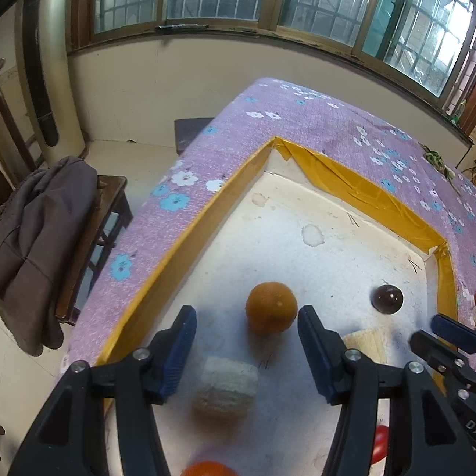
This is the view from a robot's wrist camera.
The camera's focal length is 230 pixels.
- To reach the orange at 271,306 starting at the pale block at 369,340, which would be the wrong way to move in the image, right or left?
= right
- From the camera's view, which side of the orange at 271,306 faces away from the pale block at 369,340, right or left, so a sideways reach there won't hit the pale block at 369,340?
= left
